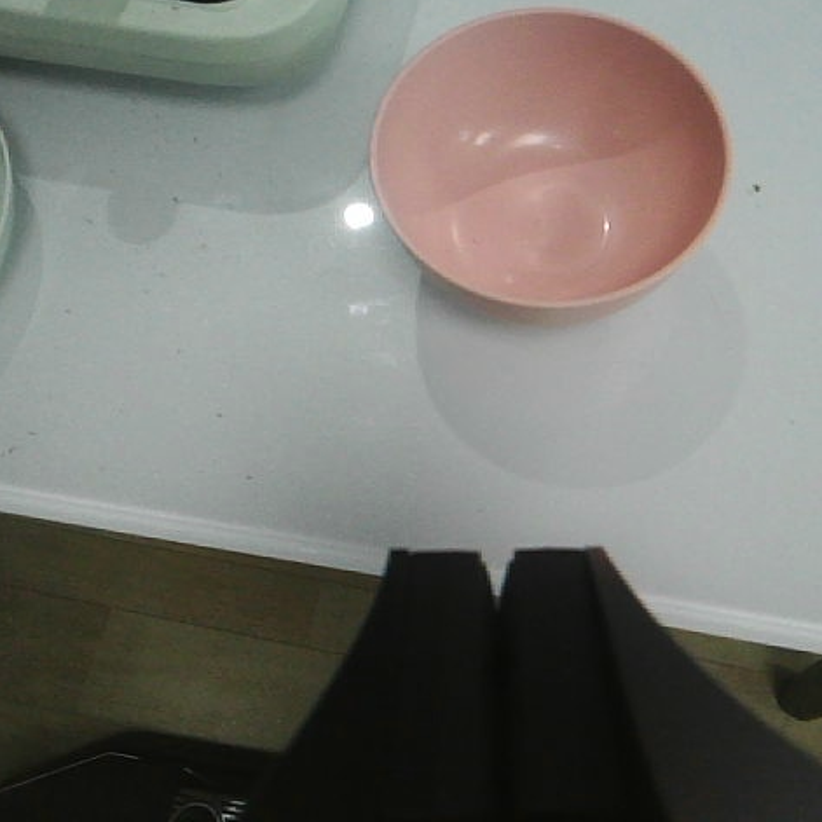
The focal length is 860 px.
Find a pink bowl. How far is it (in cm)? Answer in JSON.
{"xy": [550, 149], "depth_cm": 37.4}
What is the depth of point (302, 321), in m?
0.36
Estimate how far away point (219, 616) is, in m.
1.11
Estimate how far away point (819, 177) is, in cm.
38.4
